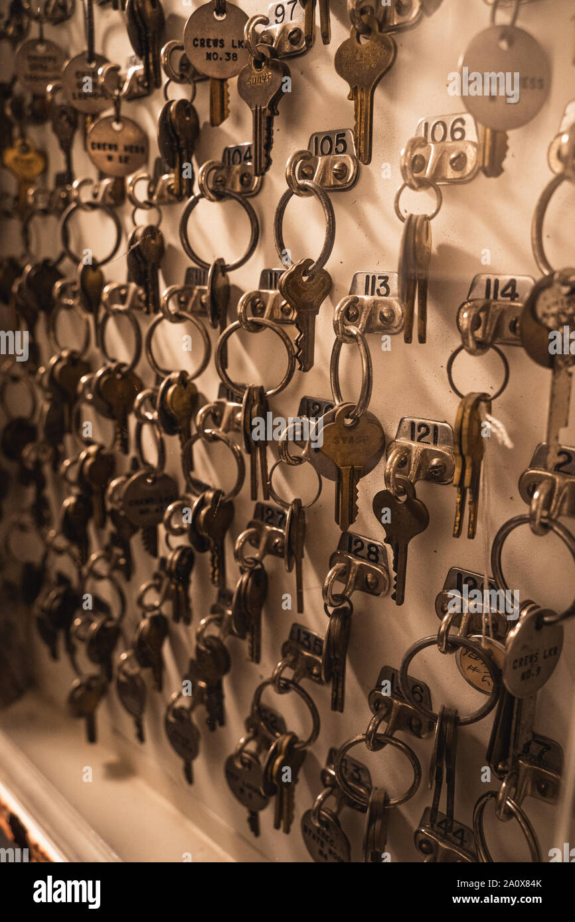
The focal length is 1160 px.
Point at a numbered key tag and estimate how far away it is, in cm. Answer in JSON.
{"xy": [530, 652], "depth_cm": 32.5}
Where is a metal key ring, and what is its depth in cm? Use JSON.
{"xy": [465, 647], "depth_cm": 34.3}
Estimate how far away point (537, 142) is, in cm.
31.7
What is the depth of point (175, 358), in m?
0.460
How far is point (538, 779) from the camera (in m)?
0.344
